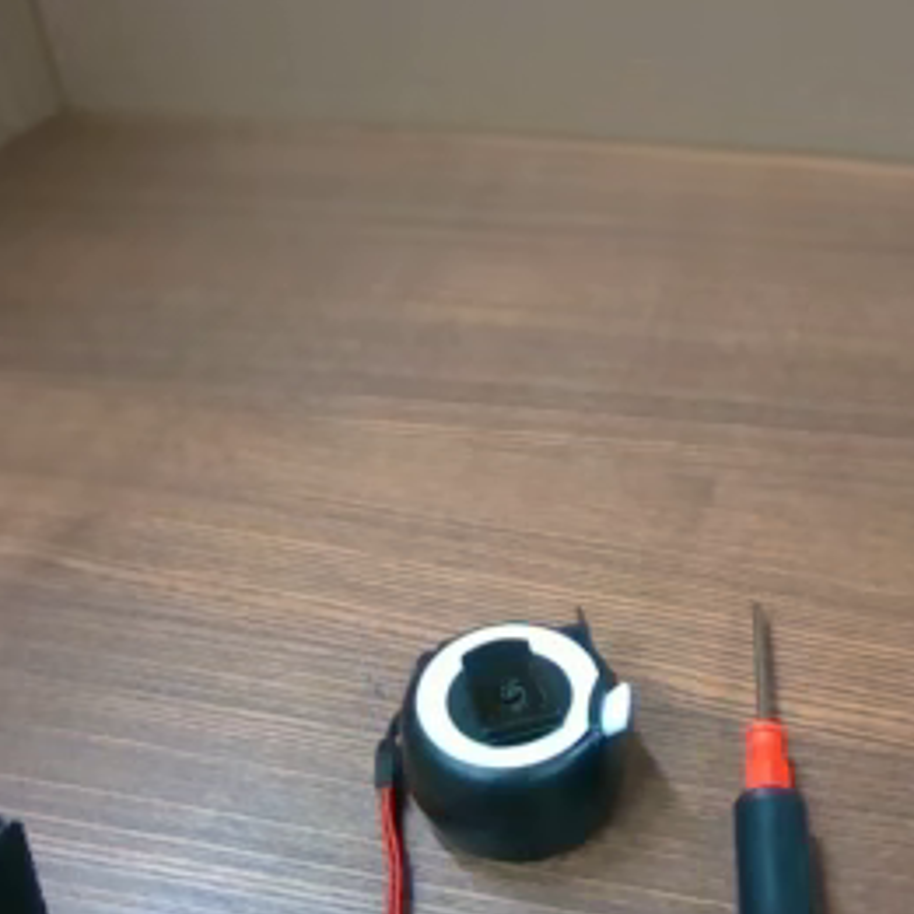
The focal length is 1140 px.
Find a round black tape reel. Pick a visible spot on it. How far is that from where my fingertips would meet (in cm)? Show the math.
Where the fingertips would meet: pixel (576, 872), depth ≈ 9.5 cm
Round black tape reel: pixel (520, 705), depth ≈ 27.3 cm
Ahead = object depth - fingertip depth = 27.3 - 9.5 = 17.8 cm
Right of the fingertips ≈ -1.5 cm
Down from the fingertips ≈ 2.3 cm
Total distance = sqrt(ahead^2 + right^2 + down^2) = sqrt(17.8^2 + (-1.5)^2 + 2.3^2) = 18.0 cm
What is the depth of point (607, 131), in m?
0.627
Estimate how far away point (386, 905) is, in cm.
26.5
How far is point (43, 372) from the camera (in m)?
0.462
